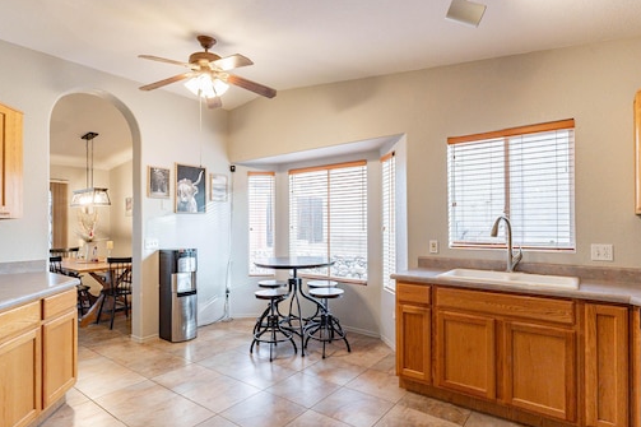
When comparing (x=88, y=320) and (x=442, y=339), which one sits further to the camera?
(x=88, y=320)

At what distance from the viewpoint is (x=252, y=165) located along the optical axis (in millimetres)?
4907

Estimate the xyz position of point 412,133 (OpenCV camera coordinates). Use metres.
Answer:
(0.84, -0.74, 3.35)

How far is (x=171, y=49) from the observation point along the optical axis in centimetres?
297

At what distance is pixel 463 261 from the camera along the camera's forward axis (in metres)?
3.10

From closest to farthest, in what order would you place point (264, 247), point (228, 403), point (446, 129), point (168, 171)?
point (228, 403) → point (446, 129) → point (168, 171) → point (264, 247)

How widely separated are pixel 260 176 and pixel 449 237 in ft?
9.14

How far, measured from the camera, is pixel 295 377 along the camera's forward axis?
3.00m

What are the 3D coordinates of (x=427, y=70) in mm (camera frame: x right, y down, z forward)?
(955, -1290, 3284)

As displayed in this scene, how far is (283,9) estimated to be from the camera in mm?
2411

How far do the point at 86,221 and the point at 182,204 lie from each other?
2892mm

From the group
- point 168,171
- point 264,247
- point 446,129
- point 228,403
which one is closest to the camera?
point 228,403

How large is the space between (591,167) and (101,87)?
14.4ft

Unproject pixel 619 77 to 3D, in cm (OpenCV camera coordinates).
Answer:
(208, -95, 264)

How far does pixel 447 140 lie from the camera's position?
320 centimetres

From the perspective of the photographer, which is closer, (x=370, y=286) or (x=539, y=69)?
(x=539, y=69)

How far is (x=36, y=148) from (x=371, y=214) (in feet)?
11.1

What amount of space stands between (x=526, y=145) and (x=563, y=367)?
1649mm

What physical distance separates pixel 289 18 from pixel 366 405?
285 cm

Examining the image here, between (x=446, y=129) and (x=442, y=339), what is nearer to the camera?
(x=442, y=339)

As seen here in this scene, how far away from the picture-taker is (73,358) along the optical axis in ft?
8.08

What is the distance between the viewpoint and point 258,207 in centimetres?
497

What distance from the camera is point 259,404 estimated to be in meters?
2.53
